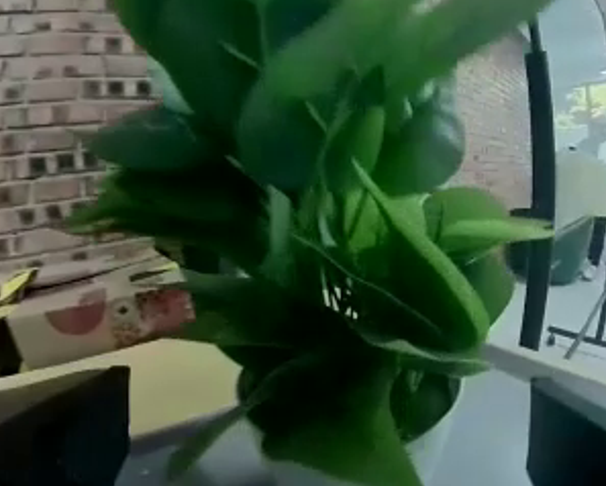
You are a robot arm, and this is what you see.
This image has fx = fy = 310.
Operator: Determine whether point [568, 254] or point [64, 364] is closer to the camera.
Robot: point [64, 364]
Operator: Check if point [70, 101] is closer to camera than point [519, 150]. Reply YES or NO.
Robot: YES
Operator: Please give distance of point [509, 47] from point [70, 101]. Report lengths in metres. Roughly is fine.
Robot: 3.3 metres
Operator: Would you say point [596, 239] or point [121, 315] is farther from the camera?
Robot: point [596, 239]
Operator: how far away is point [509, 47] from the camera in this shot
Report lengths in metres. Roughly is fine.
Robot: 2.2 metres
